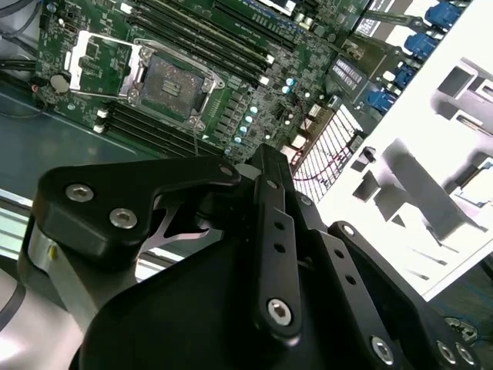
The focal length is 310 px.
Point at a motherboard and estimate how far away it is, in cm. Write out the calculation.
Location: (168, 77)
Edges: (36, 81), (326, 81)
Apparent span = 326 − 36 = 290 px
Physical span ≈ 32.0 cm
Distance from the camera = focal length × physical span ÷ apparent span = 310 × 32.0 ÷ 290 = 34.2 cm
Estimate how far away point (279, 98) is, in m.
0.340
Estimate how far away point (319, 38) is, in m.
0.307
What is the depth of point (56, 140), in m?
0.326
